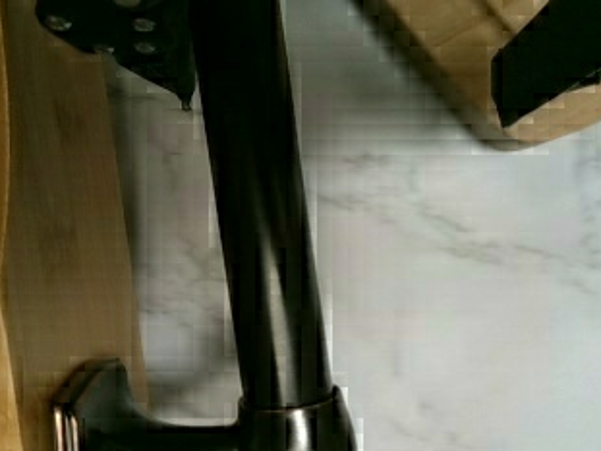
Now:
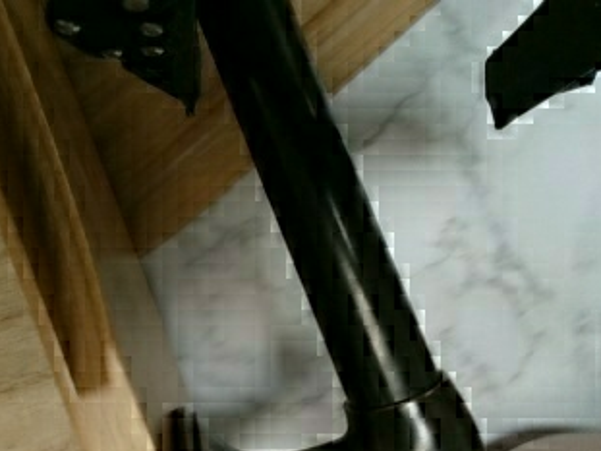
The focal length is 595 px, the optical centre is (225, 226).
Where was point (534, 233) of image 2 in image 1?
out of view
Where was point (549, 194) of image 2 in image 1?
out of view
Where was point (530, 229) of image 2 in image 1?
out of view
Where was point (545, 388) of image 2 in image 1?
out of view
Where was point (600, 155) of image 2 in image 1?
out of view
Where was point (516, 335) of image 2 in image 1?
out of view
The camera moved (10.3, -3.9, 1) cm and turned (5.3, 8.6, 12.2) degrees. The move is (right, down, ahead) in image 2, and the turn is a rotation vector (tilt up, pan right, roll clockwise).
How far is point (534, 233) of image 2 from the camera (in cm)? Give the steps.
Same point in image 1: out of view, so can't triangulate
Depth ≈ 22.9 cm
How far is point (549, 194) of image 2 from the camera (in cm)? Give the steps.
Same point in image 1: out of view, so can't triangulate
Depth ≈ 23.0 cm
